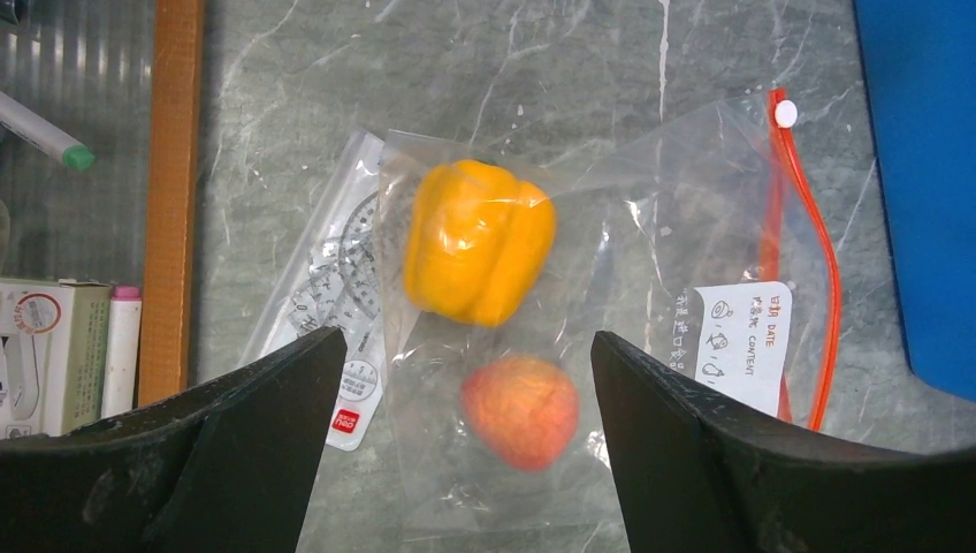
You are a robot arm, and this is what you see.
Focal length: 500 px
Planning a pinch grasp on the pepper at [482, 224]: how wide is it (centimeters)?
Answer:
7.2 centimeters
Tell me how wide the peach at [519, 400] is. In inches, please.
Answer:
2.5 inches
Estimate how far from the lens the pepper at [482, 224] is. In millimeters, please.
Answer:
241 millimeters
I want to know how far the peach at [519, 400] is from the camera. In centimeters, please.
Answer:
26.6 centimeters
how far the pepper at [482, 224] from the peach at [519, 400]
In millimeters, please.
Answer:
97 millimeters
